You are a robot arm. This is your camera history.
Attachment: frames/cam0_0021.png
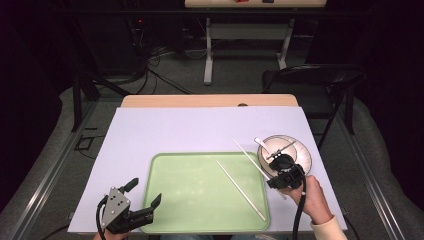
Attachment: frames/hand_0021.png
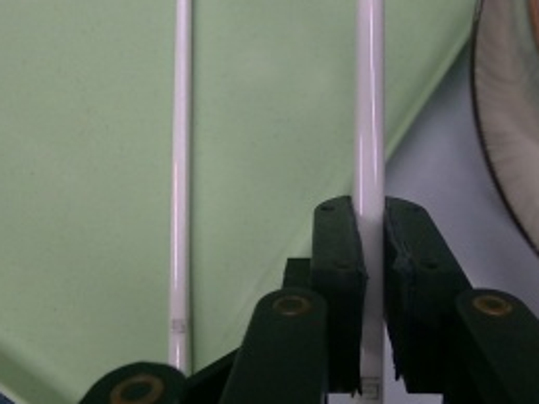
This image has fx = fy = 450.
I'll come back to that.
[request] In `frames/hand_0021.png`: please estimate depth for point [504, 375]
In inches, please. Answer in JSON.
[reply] {"estimate_in": 2.1}
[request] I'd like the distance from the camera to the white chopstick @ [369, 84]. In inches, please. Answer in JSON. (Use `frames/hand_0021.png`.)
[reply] {"estimate_in": 3.6}
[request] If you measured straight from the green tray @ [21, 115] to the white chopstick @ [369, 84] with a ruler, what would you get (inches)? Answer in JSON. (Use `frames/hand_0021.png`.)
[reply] {"estimate_in": 6.0}
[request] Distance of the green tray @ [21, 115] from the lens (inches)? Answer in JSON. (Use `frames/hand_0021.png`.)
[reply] {"estimate_in": 7.5}
